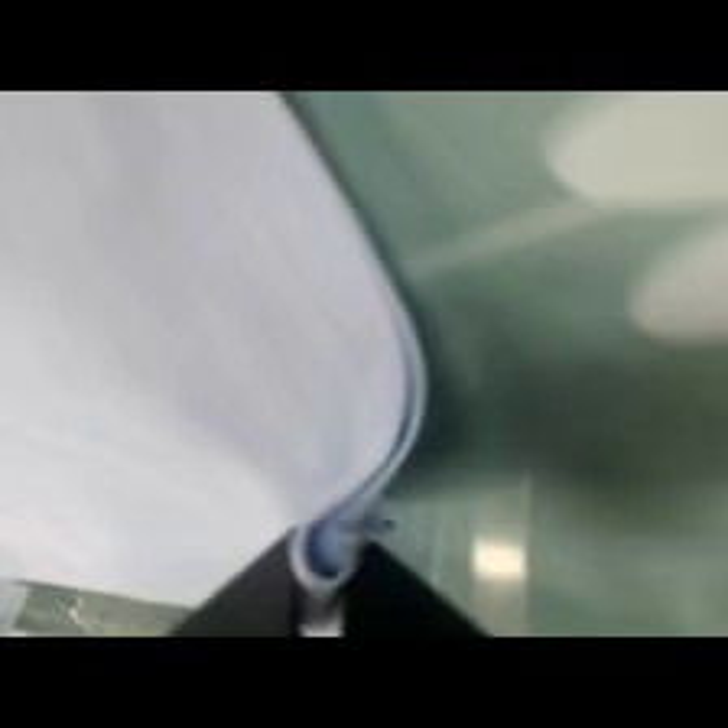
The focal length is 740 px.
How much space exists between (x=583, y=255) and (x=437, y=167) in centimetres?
2.7

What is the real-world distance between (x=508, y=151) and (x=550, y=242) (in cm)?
1.7

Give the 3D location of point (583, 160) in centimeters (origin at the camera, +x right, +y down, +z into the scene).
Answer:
(3.9, -3.5, 10.8)

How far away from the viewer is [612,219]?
113mm

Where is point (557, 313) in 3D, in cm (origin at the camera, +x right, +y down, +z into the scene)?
(4.2, -1.6, 13.0)

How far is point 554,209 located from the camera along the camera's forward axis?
116mm

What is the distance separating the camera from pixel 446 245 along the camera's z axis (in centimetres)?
12.8

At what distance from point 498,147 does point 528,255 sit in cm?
1.9

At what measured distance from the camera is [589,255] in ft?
0.39

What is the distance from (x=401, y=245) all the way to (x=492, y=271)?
1.6 cm

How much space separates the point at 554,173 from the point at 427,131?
20 millimetres

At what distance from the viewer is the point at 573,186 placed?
11.2cm

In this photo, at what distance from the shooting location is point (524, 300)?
0.427ft

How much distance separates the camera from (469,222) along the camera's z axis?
0.404 ft

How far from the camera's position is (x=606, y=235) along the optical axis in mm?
115

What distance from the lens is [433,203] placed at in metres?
0.12

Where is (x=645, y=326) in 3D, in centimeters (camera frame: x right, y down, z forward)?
(5.5, -1.3, 12.4)

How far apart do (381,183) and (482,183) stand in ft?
0.06
